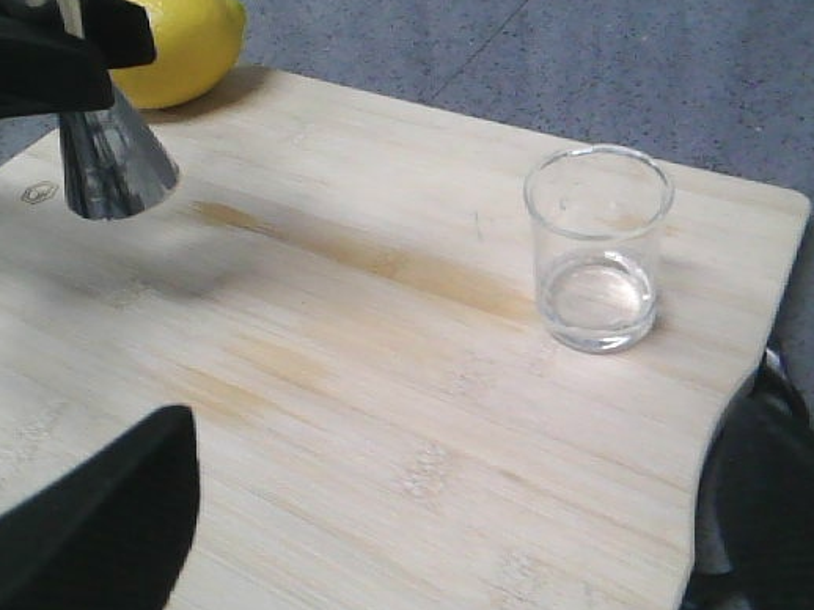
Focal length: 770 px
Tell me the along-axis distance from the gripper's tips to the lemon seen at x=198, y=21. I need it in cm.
Approx. 30.8 centimetres.

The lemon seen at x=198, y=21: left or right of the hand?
Left, judging by the image.

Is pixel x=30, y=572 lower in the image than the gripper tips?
Yes.

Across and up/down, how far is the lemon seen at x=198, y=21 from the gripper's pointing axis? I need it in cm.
Shift 13.3 centimetres to the left and 4.1 centimetres up.

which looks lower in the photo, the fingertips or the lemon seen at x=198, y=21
The fingertips are lower in the photo.

